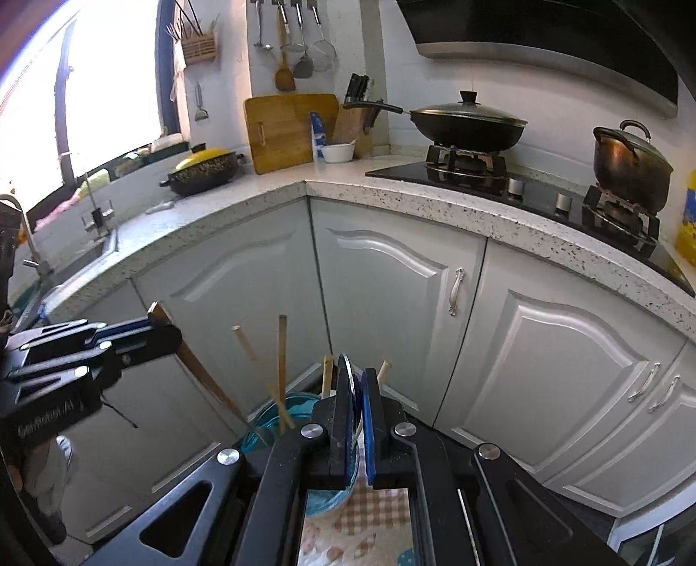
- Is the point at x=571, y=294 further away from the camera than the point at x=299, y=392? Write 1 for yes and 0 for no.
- 0
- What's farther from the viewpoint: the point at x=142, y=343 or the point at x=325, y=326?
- the point at x=325, y=326
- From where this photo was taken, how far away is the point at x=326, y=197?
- 56.9 centimetres
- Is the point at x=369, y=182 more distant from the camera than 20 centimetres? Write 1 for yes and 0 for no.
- 1
